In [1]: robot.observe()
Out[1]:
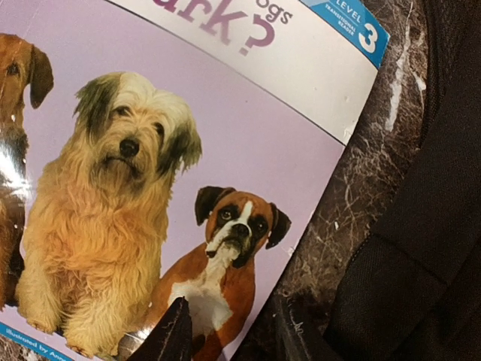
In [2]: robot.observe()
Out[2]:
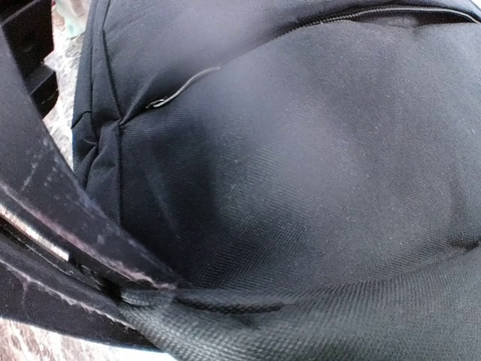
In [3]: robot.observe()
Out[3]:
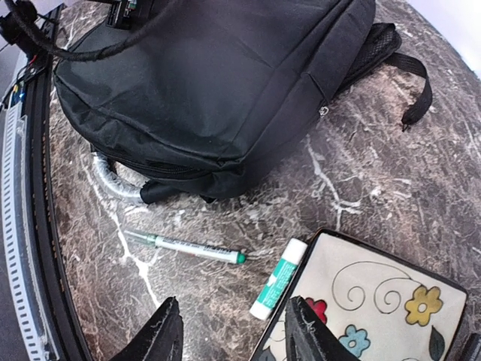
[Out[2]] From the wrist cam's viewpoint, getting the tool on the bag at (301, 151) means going up.
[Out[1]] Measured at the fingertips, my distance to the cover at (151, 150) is 6.9 centimetres.
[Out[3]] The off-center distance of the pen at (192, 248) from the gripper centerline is 4.2 centimetres left.
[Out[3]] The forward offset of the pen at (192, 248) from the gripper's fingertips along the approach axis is 13.2 centimetres.
